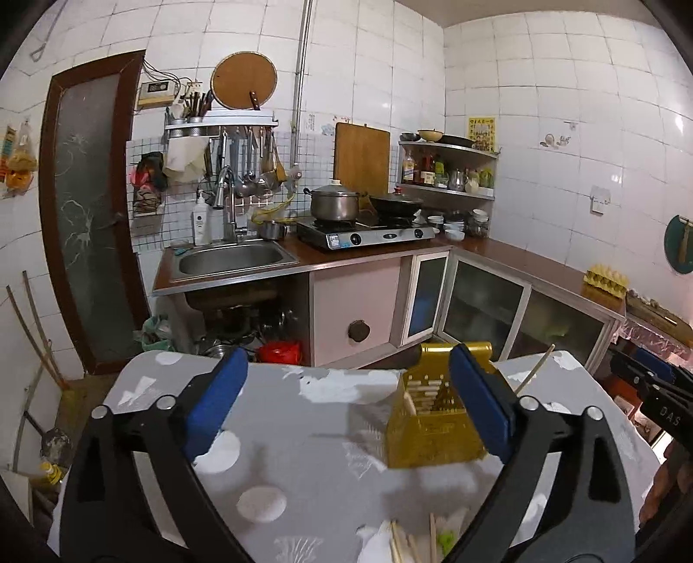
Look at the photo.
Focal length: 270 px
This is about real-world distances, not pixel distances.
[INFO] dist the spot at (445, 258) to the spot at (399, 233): 0.38 m.
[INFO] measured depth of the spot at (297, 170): 1.38 m.
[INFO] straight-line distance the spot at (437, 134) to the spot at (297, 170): 0.98 m.
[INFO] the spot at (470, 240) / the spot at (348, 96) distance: 1.26 m.
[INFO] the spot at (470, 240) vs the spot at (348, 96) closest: The spot at (348, 96).
